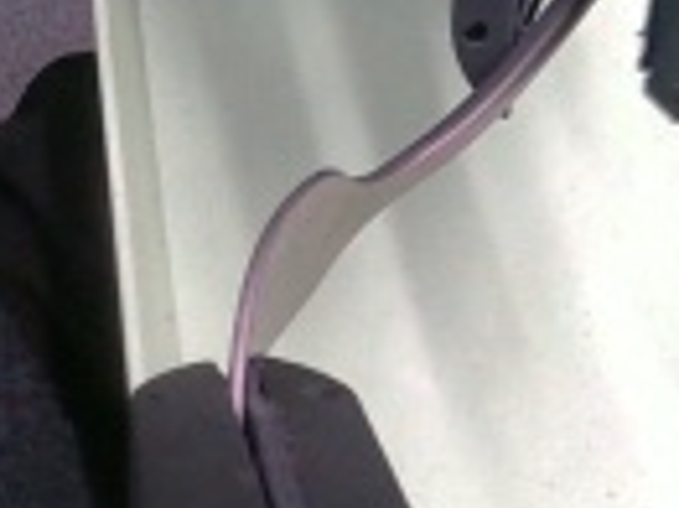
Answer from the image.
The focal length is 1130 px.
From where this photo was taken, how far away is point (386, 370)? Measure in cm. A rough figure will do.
22 cm
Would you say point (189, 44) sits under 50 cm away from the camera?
yep
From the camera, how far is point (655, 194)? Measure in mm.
241 mm
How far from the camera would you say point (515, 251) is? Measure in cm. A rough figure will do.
23 cm
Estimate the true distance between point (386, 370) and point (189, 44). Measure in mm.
95 mm
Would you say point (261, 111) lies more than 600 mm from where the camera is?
nope
